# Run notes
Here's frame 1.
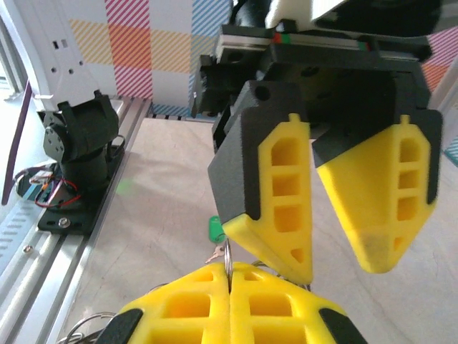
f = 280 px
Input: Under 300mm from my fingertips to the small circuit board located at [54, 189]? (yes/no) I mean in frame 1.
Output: No
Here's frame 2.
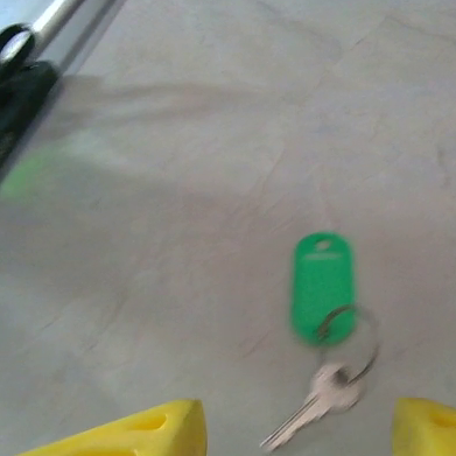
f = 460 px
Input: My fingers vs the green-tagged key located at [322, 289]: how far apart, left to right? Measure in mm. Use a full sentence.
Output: The side offset from the fingertips to the green-tagged key located at [322, 289] works out to 9mm right.
